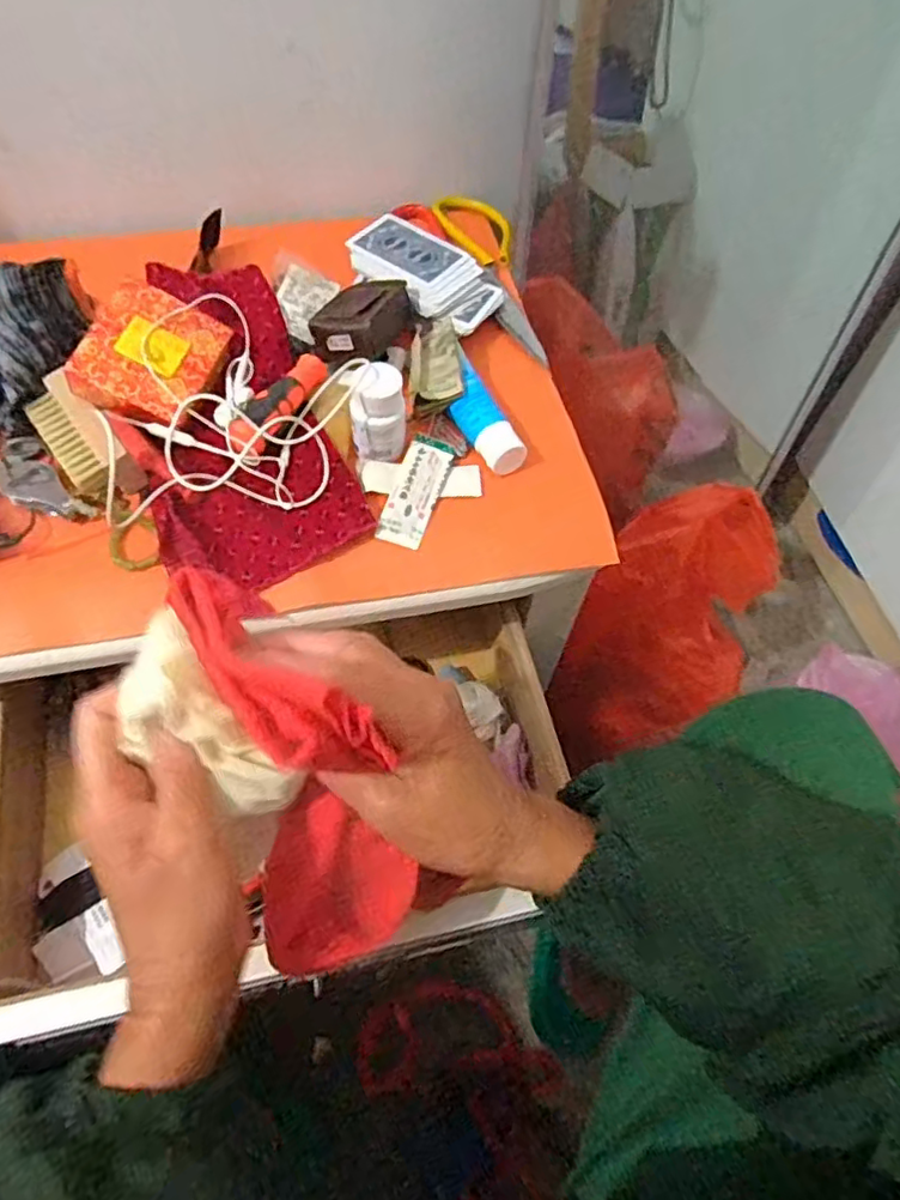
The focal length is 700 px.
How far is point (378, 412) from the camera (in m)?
0.444
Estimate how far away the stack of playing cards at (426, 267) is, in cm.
55.8
